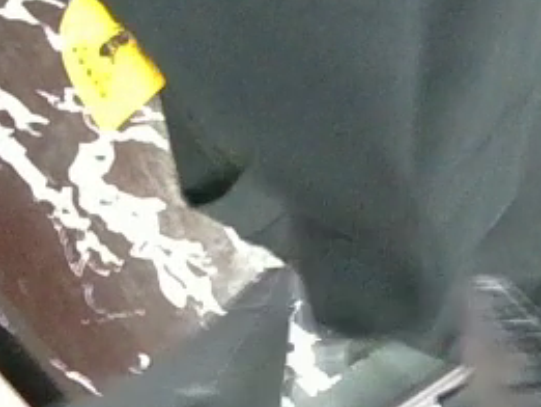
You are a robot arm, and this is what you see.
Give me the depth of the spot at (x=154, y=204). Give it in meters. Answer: 0.374
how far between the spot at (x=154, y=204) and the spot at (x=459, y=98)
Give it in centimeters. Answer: 14.5
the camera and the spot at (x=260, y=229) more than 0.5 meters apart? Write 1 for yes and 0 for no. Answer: 0
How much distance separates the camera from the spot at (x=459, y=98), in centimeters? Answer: 31.9
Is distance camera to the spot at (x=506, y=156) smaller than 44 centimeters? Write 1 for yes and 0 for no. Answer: 1
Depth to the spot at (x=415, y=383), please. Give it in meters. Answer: 0.397
